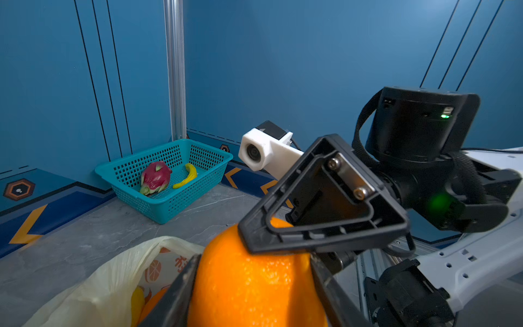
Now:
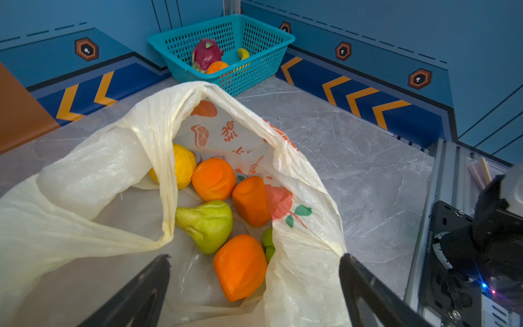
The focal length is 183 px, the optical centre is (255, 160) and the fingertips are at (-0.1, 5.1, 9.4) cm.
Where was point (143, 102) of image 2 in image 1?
[105, 267]
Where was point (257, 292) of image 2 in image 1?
out of view
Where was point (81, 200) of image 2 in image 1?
out of view
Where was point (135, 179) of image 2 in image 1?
out of view
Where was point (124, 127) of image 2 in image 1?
[82, 300]
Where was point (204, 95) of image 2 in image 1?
[163, 247]
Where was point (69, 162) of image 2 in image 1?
out of view
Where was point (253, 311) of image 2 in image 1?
out of view
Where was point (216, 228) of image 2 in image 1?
out of view
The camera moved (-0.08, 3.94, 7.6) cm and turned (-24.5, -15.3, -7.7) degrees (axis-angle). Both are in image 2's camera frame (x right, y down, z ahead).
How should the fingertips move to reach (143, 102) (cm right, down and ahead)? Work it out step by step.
Match in image 1: (105, 267)
Lens distortion: small, but non-square pixels can throw off triangulation
Estimated depth ~ 16.5 cm
Right of the camera ~ -10.0 cm
Down from the camera ~ -4.9 cm
Offset = (right, down, depth) - fingertips = (-10.0, -4.9, 16.5) - (-0.1, 5.1, 9.4) = (-9.9, -10.0, 7.1) cm
Between the fingers? no
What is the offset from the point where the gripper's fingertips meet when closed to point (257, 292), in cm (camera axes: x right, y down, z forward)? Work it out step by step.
Match in image 1: out of view, so can't triangulate
Estimated depth ~ 24.8 cm
Right of the camera ~ 0.3 cm
Down from the camera ~ 16.8 cm
Offset = (right, down, depth) - fingertips = (0.3, 16.8, 24.8) - (-0.1, 5.1, 9.4) = (0.4, 11.7, 15.4) cm
Between the fingers? no
